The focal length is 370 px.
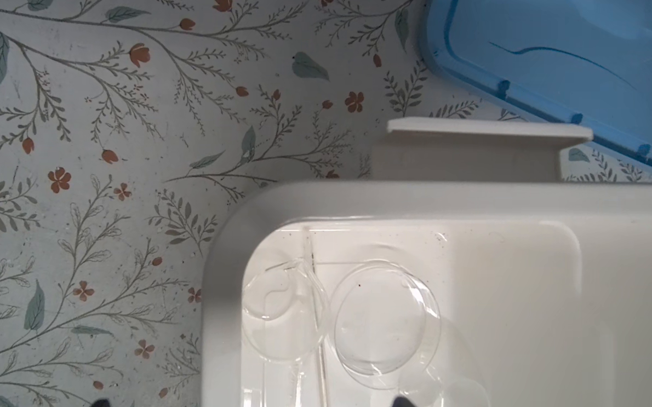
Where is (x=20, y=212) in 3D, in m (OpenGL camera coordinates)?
(-0.221, -0.006, -0.229)

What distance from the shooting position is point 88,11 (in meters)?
0.242

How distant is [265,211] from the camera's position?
0.121 metres

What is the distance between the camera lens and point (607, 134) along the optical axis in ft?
1.275

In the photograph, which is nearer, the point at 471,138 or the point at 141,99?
the point at 471,138

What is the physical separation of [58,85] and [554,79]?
40.6 centimetres

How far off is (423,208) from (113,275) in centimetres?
23.0

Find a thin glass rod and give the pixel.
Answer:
(321,376)

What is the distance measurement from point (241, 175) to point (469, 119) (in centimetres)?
20.1

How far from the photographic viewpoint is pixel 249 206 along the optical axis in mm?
119

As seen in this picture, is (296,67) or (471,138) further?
(296,67)

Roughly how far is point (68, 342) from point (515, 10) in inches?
17.38

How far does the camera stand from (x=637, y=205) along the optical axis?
0.168 m

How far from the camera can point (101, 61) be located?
0.806 feet

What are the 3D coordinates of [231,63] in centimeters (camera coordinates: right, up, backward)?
(-7.4, 10.2, -27.9)

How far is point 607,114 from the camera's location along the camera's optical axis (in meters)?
0.387

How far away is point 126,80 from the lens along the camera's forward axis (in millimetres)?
252
